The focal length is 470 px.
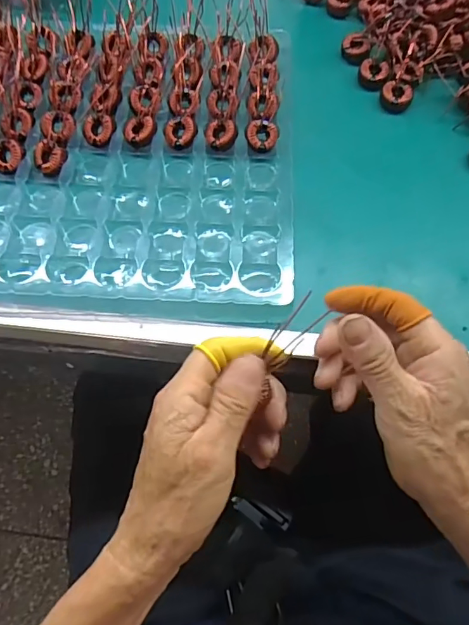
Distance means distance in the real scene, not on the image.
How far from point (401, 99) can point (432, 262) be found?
16.2 cm

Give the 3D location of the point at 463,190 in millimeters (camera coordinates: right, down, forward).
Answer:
(188, -100, 390)

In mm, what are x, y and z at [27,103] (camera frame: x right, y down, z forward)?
(-176, -179, 405)

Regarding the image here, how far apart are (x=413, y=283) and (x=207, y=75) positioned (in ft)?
0.833

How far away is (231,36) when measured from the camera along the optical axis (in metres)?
0.425

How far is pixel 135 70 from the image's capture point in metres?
0.423

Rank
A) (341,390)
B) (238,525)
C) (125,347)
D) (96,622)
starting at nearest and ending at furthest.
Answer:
(96,622)
(341,390)
(125,347)
(238,525)

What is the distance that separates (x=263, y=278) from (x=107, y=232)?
0.124m

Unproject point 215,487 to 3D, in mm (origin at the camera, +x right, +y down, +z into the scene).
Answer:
(-10, 89, 241)

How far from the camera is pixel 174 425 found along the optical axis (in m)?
0.243

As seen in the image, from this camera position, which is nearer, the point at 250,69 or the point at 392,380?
the point at 392,380

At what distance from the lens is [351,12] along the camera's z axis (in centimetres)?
47.9

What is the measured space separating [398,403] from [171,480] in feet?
0.411

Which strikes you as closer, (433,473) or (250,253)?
(433,473)

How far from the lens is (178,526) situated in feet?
0.774

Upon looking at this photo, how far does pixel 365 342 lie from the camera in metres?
0.257

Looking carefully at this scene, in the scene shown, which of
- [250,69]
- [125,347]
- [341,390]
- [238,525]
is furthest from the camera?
[250,69]

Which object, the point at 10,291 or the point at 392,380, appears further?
the point at 10,291

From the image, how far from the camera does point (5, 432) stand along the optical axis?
1015 millimetres

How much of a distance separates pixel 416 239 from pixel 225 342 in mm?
192

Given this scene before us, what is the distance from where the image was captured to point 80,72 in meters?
0.428

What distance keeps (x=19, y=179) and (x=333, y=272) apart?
0.253 m

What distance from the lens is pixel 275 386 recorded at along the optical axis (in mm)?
278
